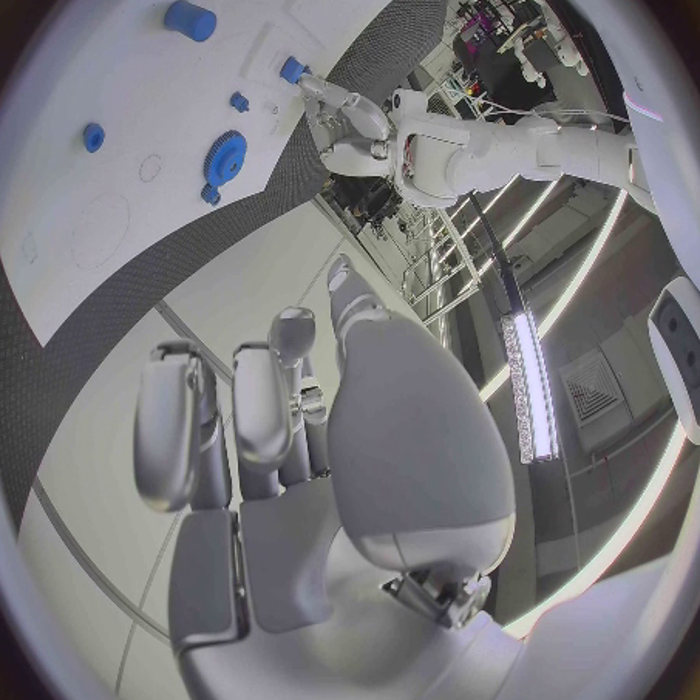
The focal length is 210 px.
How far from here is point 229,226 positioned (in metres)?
0.33

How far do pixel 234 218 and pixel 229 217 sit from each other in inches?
0.81

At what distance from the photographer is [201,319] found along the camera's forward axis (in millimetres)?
906

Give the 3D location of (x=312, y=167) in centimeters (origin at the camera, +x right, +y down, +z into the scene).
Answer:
(-10.1, -40.4, 48.6)

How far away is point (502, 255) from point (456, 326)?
6.514 ft

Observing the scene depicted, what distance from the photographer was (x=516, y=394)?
46.0 centimetres

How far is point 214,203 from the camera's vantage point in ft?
0.68

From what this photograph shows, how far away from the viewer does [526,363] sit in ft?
1.53

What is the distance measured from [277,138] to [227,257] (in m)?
0.79

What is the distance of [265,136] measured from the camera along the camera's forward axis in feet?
0.74

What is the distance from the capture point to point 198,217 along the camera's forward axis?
0.23 meters

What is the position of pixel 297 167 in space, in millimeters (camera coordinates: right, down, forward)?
(-122, -344, 409)

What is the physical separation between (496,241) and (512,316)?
0.21 metres

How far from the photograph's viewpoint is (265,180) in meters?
0.32

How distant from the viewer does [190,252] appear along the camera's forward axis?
26.8cm

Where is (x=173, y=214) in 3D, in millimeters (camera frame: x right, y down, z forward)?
(-210, -131, 175)

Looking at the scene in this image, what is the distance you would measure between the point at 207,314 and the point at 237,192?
852 mm

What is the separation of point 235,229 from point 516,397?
76.4 centimetres
